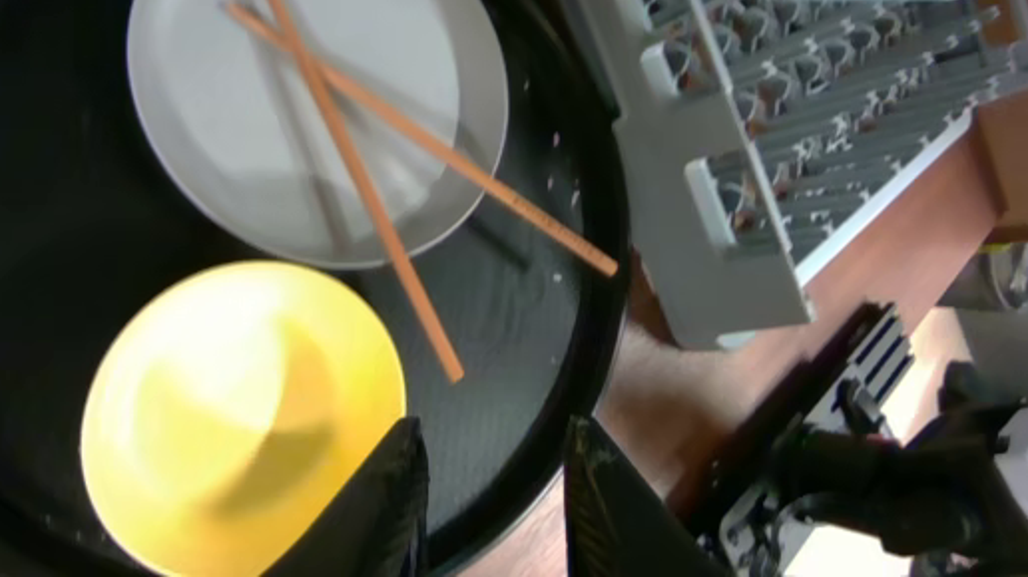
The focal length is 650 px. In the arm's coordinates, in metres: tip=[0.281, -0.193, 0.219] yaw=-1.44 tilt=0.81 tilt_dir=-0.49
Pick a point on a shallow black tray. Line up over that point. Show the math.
Shallow black tray: at (36, 229)
Going straight down, the gripper lands at: (229, 370)
Error right in the image ≈ -0.077 m
Error up in the image ≈ 0.057 m
Image right, in the arm's axes = (cos(yaw), sin(yaw)) = (cos(-1.44), sin(-1.44)) = (0.130, -0.991)
Image up, in the arm's axes = (-sin(yaw), cos(yaw)) = (0.991, 0.130)
Move = error right × image right + error up × image up = -0.077 × (0.130, -0.991) + 0.057 × (0.991, 0.130) = (0.046, 0.084) m
Target = tip + move = (0.281, -0.193) + (0.046, 0.084) = (0.327, -0.109) m
Distance to move = √(0.046² + 0.084²) = 0.096 m
Lined up before the move (within 0.02 m)? 0.096 ≥ 0.02, so no
